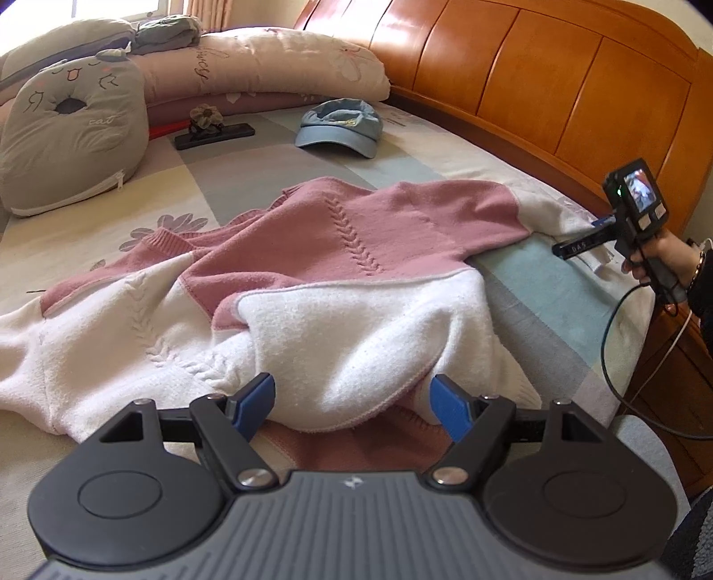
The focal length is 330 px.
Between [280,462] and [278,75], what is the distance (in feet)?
2.652

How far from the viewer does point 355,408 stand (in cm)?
17.1

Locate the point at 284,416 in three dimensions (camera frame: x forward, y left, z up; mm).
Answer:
(174, 38, -64)

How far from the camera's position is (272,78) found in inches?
25.52

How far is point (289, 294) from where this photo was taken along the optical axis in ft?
0.673

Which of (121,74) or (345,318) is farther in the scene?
(121,74)

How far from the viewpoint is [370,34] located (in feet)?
3.083

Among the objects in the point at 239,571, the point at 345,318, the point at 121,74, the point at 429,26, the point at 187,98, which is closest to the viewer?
the point at 239,571

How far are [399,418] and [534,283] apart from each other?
27.8 cm

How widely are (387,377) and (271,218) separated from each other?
0.218m

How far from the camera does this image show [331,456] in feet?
0.601

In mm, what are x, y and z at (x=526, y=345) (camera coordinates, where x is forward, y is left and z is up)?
(297, -172, -45)

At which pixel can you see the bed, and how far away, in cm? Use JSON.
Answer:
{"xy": [557, 286], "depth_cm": 38.1}

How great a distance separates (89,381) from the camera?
19.1 centimetres

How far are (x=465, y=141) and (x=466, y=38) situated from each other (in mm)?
350

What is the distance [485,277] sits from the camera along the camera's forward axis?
14.26 inches

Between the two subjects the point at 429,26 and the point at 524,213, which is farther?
the point at 429,26

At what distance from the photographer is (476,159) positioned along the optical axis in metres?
0.691
